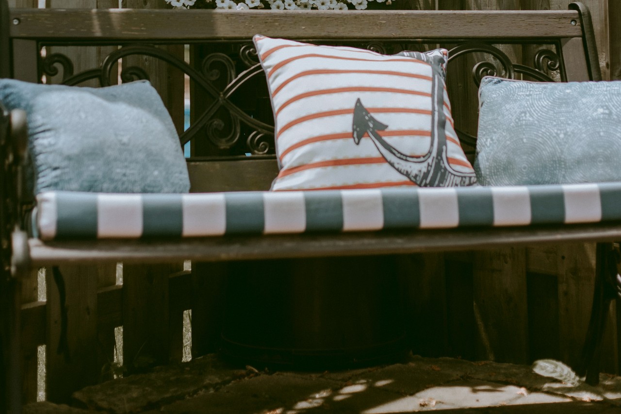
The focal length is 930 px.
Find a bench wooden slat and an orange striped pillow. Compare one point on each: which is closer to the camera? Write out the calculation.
Bench wooden slat: pixel (288, 26), depth ~ 203.2 cm
Orange striped pillow: pixel (361, 119), depth ~ 180.8 cm
Comparison: 180.8 < 203.2
Closer to the camera: orange striped pillow
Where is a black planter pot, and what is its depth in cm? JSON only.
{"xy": [315, 313], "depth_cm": 203.5}
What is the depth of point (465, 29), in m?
2.092
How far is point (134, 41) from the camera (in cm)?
197.6
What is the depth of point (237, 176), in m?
2.007
